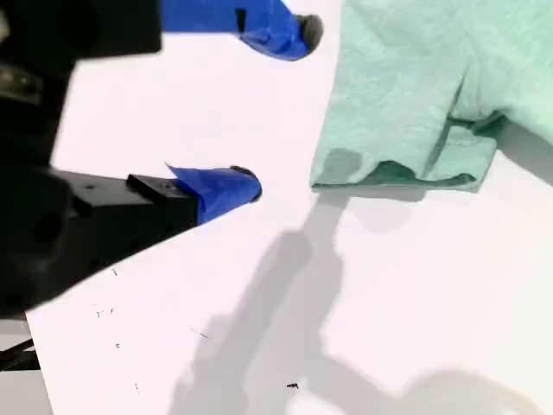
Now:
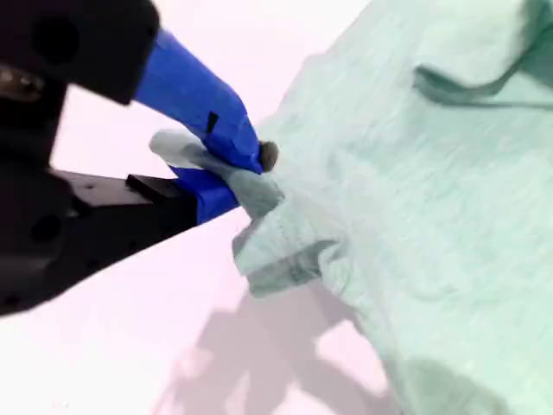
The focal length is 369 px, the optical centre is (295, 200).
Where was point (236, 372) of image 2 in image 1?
[265, 290]
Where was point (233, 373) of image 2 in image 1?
[262, 292]
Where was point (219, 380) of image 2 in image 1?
[247, 303]
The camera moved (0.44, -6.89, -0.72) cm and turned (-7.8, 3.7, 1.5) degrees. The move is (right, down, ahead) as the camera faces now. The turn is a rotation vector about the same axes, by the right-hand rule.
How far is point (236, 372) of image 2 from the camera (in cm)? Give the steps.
Same point in image 1: (265, 290)
Lens distortion: too large to triangulate
Estimated depth ≈ 18.3 cm
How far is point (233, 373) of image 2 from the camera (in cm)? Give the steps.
Same point in image 1: (262, 292)
Lens distortion: too large to triangulate
Estimated depth ≈ 18.4 cm
